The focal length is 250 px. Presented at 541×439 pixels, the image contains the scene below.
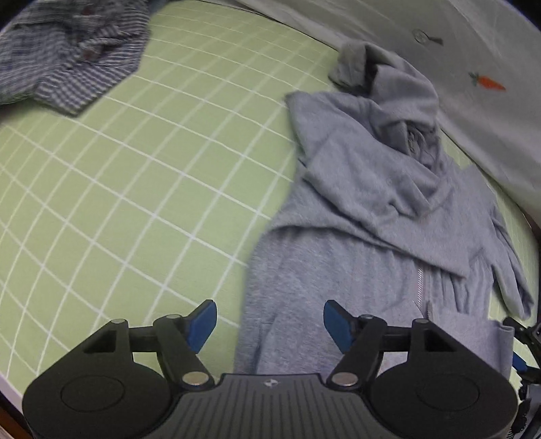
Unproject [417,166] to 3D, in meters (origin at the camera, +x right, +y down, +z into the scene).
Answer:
(0.175, -0.091, 0.252)

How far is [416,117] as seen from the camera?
23.4 cm

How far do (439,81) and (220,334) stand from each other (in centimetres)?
49.6

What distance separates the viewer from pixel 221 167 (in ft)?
0.696

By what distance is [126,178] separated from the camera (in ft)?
0.612

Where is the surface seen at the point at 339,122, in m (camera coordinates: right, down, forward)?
(0.074, -0.130, 0.240)

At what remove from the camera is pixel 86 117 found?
18.9 cm

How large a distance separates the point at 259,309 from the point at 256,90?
0.774 ft

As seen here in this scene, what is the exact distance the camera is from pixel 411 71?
8.91 inches

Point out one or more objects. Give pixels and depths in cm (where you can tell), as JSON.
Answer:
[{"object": "green checked bed sheet", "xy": [152, 162], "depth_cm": 19.7}, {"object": "grey zip hoodie", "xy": [372, 209], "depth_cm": 22.0}, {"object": "blue striped shirt", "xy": [64, 54]}]

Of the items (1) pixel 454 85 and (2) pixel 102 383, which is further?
(1) pixel 454 85

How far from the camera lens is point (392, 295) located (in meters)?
0.216

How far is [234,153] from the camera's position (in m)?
0.219

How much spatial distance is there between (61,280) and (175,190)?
4.95 inches

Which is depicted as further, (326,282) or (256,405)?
(326,282)

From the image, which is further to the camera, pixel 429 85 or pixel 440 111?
pixel 440 111

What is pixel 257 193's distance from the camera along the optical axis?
0.702 ft

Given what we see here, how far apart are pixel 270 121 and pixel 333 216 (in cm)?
12.3
